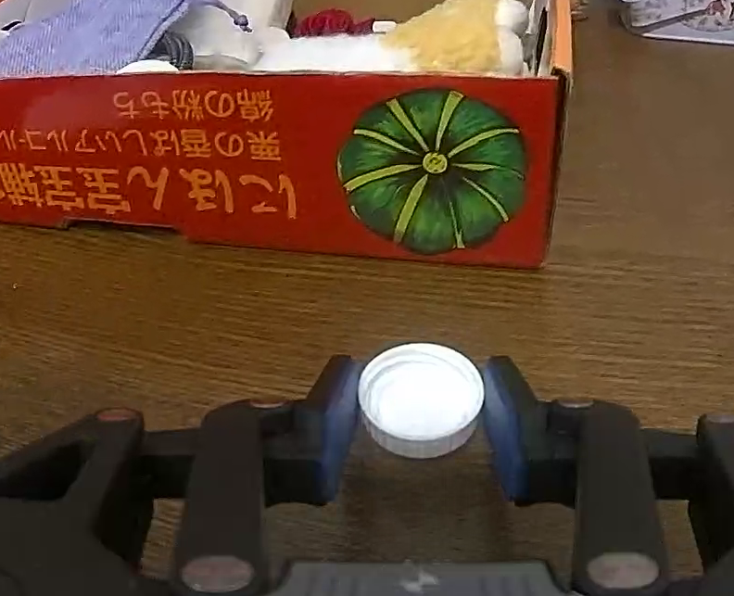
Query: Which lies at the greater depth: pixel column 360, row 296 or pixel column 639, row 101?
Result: pixel column 639, row 101
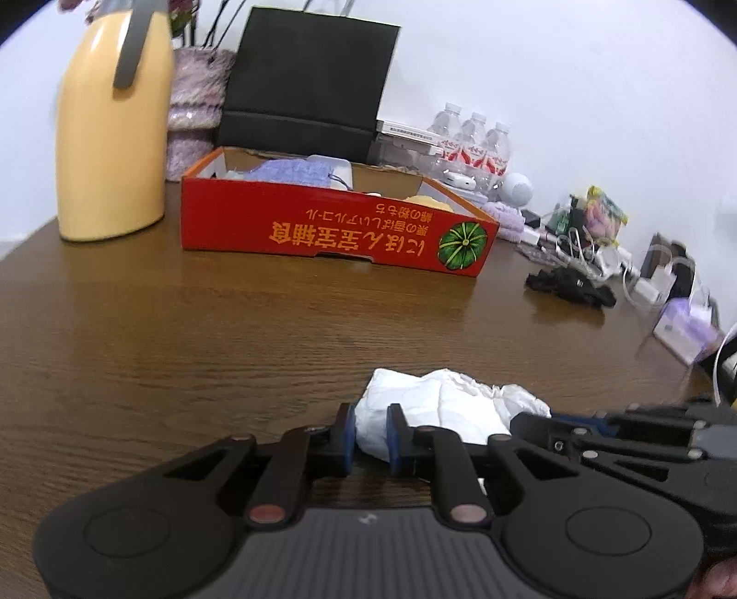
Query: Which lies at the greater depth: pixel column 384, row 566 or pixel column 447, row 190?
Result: pixel column 447, row 190
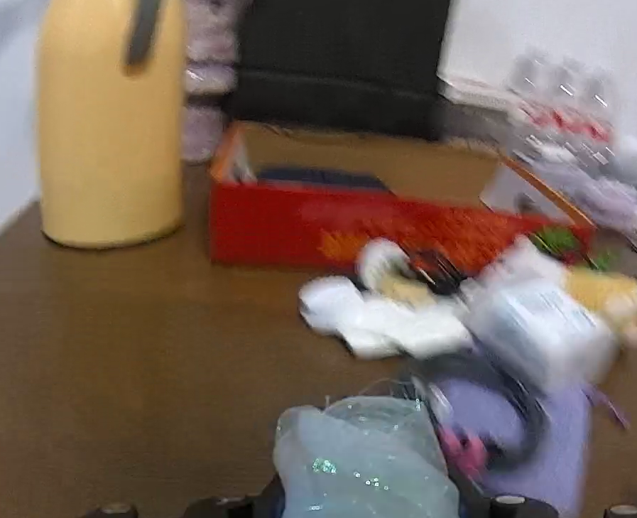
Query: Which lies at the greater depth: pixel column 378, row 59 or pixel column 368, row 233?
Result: pixel column 378, row 59
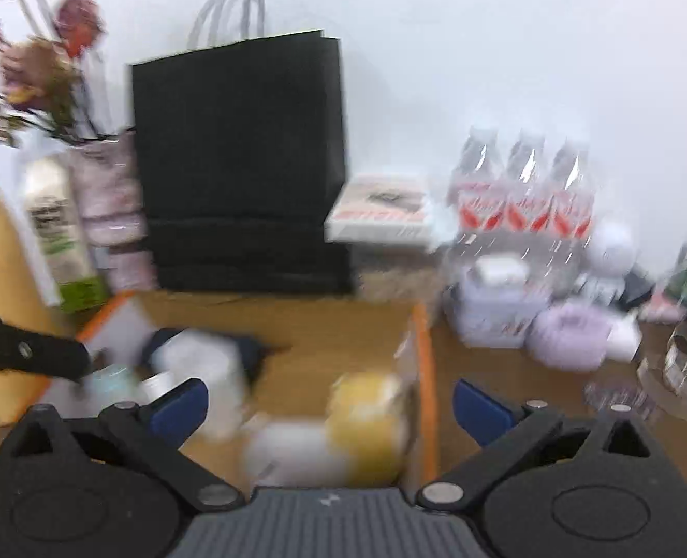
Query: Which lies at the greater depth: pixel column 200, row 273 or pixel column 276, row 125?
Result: pixel column 200, row 273
